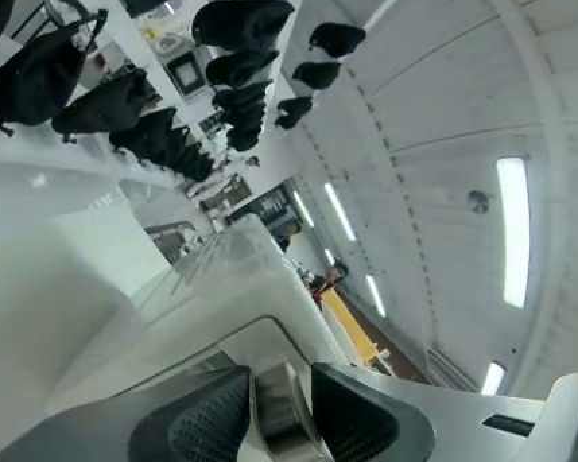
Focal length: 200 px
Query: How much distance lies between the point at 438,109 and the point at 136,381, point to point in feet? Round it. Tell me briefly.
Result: Roughly 8 ft.
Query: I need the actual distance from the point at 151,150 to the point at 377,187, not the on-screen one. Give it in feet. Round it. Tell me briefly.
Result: approx 11 ft
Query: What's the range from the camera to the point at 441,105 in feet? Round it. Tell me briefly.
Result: 5 ft from the camera.
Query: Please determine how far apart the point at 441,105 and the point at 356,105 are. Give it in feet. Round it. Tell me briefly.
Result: It comes to 4 ft.
